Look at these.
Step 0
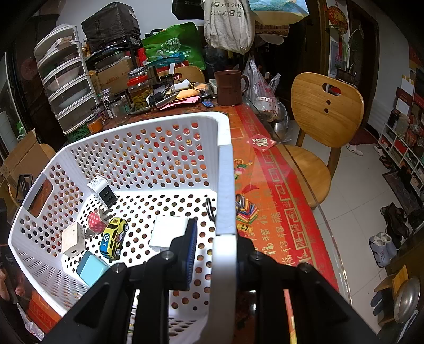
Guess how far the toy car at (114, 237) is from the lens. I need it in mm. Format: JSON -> {"result_mm": 188}
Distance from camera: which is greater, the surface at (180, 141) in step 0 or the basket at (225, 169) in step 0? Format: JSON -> {"result": "surface at (180, 141) in step 0"}
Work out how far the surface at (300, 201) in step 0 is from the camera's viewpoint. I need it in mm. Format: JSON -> {"result_mm": 226}
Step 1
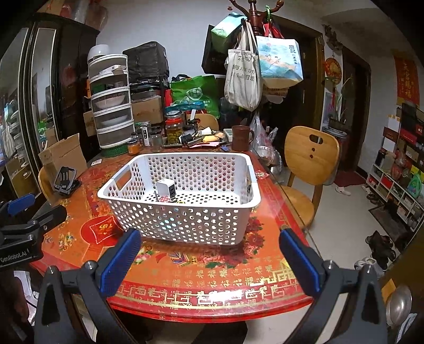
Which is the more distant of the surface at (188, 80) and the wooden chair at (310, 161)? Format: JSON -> {"result": "surface at (188, 80)"}
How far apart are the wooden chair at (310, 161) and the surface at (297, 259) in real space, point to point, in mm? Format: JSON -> {"result_mm": 1075}
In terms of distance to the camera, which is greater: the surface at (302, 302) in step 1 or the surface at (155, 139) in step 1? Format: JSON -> {"result": "surface at (155, 139) in step 1"}
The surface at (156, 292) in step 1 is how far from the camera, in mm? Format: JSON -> {"result_mm": 233}
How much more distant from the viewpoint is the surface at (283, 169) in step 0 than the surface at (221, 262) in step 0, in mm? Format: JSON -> {"result_mm": 210}
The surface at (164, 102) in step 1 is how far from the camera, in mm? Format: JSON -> {"result_mm": 1218}
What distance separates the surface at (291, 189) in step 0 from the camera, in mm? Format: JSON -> {"result_mm": 244}
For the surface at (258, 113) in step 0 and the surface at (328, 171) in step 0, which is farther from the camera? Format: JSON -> {"result": "surface at (328, 171) in step 0"}
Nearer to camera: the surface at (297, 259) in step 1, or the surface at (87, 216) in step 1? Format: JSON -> {"result": "surface at (297, 259) in step 1"}
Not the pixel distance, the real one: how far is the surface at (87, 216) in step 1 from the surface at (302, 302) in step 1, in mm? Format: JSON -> {"result_mm": 607}
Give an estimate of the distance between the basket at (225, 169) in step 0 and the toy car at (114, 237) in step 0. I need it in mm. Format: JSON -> {"result_mm": 186}
